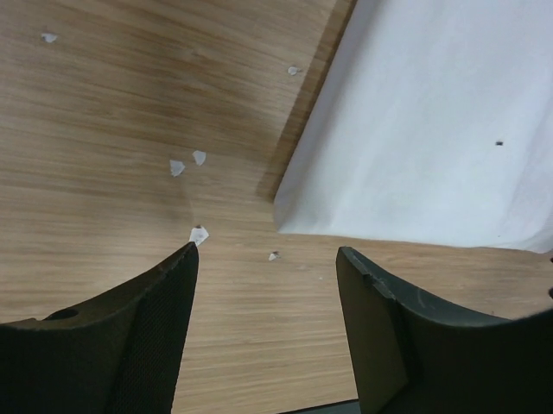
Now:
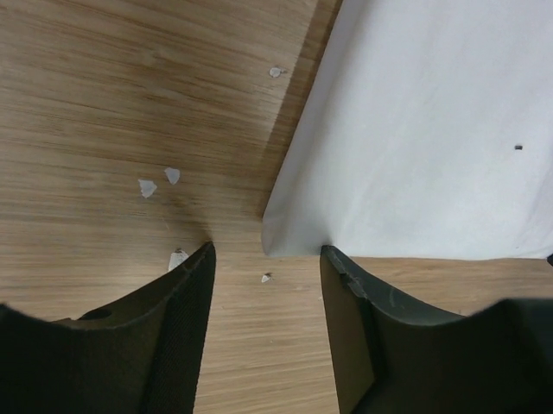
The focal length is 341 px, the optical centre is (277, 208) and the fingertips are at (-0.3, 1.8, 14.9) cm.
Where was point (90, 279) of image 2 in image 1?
[119, 248]
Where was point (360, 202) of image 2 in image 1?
[360, 188]
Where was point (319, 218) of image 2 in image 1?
[324, 203]
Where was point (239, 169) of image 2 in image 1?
[256, 154]
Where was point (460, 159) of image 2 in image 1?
[448, 153]
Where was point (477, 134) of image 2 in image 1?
[462, 131]
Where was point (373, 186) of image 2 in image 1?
[372, 174]
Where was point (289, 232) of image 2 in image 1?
[297, 214]
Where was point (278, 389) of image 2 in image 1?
[278, 366]
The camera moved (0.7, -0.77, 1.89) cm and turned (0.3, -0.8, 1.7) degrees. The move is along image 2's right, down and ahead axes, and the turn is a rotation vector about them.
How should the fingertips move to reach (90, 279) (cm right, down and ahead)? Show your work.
Same point in image 1: (119, 248)
Lens distortion: small
Corrected for the turn = (119, 248) rotated by (-0.3, 0.8, -1.7) degrees = (126, 254)
Parallax in x = 126 − 90 = 36 px
Pixels from centre = 126 − 277 = -151 px
Depth = (focal length × move right − pixels from centre × move ahead) ÷ parallax = (341 × 0.7 − (-151) × 1.89) ÷ 36 = (238.7 − (-285.39)) ÷ 36 = 524.09 ÷ 36 = 14.6 cm
Right of the camera = (x − centre x) × depth ÷ focal length = (90 − 277) × 14.6 ÷ 341 = -8.0 cm
Down from the camera = (y − centre y) × depth ÷ focal length = (279 − 208) × 14.6 ÷ 341 = 3.0 cm
Offset = (right, down, depth) − fingertips = (-8.0, 3.0, 14.6) − (-0.3, 1.8, 14.9) = (-7.7, 1.2, -0.3) cm
Would the fingertips close on that exact spot? no
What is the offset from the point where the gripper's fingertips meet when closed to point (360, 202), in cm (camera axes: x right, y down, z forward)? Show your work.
Same point in image 1: (360, 188)
Lens distortion: small
Corrected for the turn = (360, 188) rotated by (-0.3, 0.8, -1.7) degrees = (364, 187)
Parallax in y = 187 − 202 = -15 px
Pixels from centre = 187 − 208 = -21 px
Depth = (focal length × move down − pixels from centre × move ahead) ÷ parallax = (341 × (-0.77) − (-21) × 1.89) ÷ (-15) = (-262.57 − (-39.69)) ÷ (-15) = -222.88 ÷ (-15) = 14.9 cm
Right of the camera = (x − centre x) × depth ÷ focal length = (360 − 277) × 14.9 ÷ 341 = 3.6 cm
Down from the camera = (y − centre y) × depth ÷ focal length = (202 − 208) × 14.9 ÷ 341 = -0.3 cm
Offset = (right, down, depth) − fingertips = (3.6, -0.3, 14.9) − (-0.3, 1.8, 14.9) = (3.9, -2.1, 0.0) cm
Would the fingertips close on that exact spot? no
